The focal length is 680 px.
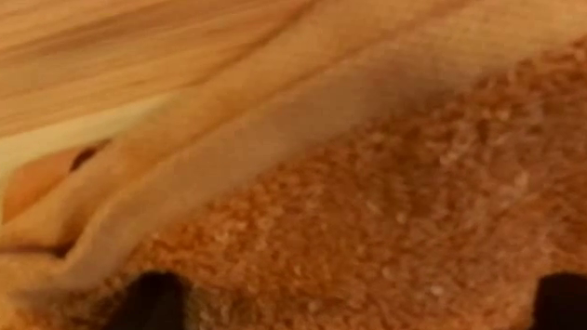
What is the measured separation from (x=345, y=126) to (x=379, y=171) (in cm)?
1.1

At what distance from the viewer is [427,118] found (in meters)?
0.128

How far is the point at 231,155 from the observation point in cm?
13.0

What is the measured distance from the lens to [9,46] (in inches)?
5.16

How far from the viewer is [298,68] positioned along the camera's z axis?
12.8 cm

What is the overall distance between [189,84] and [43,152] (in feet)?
0.113

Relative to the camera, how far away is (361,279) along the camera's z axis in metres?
0.137

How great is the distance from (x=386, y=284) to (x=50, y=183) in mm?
72

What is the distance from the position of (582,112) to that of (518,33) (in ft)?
0.062

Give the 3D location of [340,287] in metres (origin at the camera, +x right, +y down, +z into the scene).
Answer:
(0.009, 0.025, 0.137)

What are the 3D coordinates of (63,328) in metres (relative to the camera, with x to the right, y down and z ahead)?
(-0.048, 0.034, 0.139)

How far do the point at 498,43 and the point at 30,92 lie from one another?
89mm

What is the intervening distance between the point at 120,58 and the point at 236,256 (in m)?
0.045

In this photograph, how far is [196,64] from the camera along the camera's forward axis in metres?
0.133

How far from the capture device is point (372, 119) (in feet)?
0.424

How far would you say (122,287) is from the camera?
13.7 cm

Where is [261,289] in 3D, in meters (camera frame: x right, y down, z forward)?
(-0.007, 0.026, 0.138)

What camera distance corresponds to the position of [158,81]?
134 millimetres
